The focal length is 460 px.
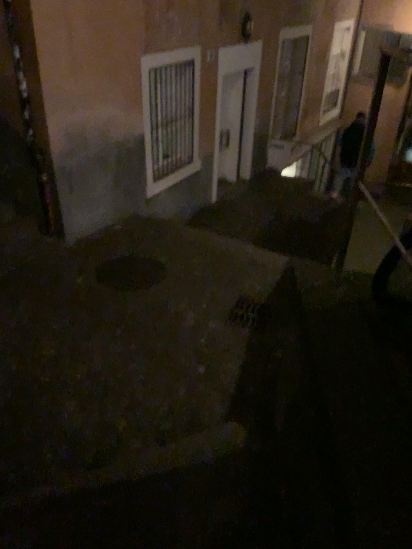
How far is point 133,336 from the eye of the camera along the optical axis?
3.90m

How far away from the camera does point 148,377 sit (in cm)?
346

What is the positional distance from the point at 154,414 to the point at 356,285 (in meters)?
1.81

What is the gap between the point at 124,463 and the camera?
269 centimetres

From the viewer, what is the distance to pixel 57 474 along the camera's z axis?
263 centimetres

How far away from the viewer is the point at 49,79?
4.52 m

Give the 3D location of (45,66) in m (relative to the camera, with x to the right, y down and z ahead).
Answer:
(-1.54, -1.95, 4.41)

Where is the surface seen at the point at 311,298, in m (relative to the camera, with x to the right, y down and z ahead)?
(0.43, 0.12, 1.85)

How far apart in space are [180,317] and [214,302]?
43cm

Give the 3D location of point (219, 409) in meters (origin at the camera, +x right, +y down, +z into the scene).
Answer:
(0.09, 0.97, 3.16)

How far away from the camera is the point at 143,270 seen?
492 centimetres

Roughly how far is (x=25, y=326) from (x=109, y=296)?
2.67ft

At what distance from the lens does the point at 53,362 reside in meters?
3.56

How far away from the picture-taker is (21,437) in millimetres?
2924

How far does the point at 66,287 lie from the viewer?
452 centimetres

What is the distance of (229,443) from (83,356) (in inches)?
60.5
